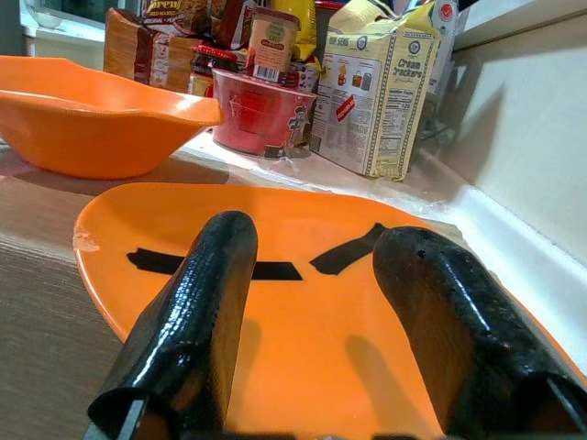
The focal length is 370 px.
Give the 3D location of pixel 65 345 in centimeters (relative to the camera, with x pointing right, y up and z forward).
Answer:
(-11.3, -6.6, 18.4)

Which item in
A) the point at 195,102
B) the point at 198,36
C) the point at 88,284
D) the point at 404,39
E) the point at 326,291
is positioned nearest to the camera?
the point at 88,284

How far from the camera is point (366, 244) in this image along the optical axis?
0.249 metres

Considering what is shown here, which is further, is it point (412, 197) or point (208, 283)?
point (412, 197)

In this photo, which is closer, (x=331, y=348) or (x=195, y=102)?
(x=331, y=348)

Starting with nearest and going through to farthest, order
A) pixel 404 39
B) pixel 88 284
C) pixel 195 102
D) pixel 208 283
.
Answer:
pixel 208 283 < pixel 88 284 < pixel 195 102 < pixel 404 39

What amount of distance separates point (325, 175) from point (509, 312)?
392 mm

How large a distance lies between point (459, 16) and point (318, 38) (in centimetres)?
20.6

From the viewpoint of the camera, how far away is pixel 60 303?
6.79 inches

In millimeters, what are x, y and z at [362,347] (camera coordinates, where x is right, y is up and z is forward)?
(28, -54, 149)

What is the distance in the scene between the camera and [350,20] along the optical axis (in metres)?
0.506

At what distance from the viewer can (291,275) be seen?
0.188m

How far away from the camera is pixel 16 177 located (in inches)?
9.15

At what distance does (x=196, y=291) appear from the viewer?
2.47 inches

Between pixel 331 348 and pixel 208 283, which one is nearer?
pixel 208 283

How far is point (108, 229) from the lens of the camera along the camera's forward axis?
6.58 inches

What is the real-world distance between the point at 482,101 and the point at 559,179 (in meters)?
0.219

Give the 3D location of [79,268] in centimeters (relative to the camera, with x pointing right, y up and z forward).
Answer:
(-7.8, -2.0, 13.5)

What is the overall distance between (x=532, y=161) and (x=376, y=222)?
154 mm

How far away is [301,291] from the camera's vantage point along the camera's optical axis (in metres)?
0.177

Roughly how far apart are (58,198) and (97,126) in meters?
0.054

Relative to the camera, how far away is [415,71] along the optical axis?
0.444 meters

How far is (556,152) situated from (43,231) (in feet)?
1.150
